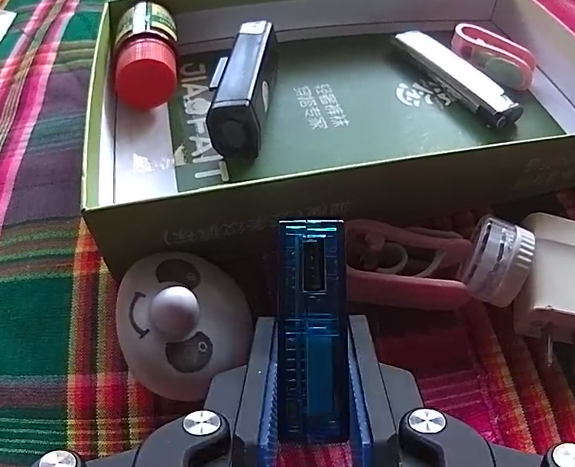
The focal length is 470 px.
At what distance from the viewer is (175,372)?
12.1cm

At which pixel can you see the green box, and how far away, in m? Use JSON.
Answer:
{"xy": [384, 184], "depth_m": 0.146}

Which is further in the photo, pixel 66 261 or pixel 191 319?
pixel 66 261

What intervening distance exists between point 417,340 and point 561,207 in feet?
0.312

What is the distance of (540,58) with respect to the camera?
23.7cm

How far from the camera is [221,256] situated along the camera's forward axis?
0.506ft

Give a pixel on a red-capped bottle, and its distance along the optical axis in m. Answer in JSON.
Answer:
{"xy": [143, 56], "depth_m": 0.183}

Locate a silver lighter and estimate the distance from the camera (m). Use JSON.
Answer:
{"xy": [453, 79], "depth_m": 0.212}

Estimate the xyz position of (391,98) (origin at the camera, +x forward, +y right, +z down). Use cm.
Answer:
(21.5, 4.9, -6.4)

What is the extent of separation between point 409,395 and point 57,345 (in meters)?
0.112

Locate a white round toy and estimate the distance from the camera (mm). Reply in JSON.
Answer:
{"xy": [182, 323], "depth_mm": 122}

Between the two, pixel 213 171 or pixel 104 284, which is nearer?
pixel 104 284

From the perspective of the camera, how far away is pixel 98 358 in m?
0.138

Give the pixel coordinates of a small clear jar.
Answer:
(499, 258)

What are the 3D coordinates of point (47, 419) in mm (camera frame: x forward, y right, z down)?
(124, -75, 58)

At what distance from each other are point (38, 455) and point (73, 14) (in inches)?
10.54

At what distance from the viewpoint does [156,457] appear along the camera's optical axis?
0.072 m

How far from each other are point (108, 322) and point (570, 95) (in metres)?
0.254

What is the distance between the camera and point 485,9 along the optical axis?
10.36 inches

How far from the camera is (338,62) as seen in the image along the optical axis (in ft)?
0.761

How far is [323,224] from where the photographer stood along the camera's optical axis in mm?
111

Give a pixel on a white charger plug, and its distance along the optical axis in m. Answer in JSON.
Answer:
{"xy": [564, 274], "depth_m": 0.136}

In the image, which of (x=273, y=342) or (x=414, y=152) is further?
(x=414, y=152)
